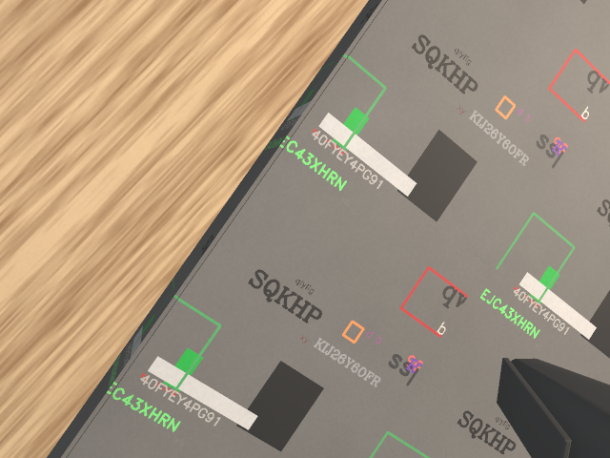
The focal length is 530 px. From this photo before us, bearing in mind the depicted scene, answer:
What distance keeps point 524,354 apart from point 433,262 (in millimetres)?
39

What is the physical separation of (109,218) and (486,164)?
0.100 metres

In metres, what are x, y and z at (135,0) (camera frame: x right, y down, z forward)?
(-0.044, -0.059, 0.134)

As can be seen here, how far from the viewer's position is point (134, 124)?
13.7 cm

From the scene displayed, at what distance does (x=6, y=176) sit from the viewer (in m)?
0.130

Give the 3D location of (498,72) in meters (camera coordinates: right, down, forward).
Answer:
(0.050, -0.040, 0.137)

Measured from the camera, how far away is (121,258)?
13.9 cm

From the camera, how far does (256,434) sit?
0.424 ft

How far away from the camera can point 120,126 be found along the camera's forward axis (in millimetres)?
136

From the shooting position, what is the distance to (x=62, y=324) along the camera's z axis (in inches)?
5.38

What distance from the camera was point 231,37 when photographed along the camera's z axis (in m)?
0.141

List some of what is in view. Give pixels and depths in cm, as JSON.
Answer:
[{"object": "book", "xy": [427, 243], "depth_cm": 13.6}]

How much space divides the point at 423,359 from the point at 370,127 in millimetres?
62

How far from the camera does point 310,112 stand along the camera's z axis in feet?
0.410

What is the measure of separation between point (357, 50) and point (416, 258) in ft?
0.176
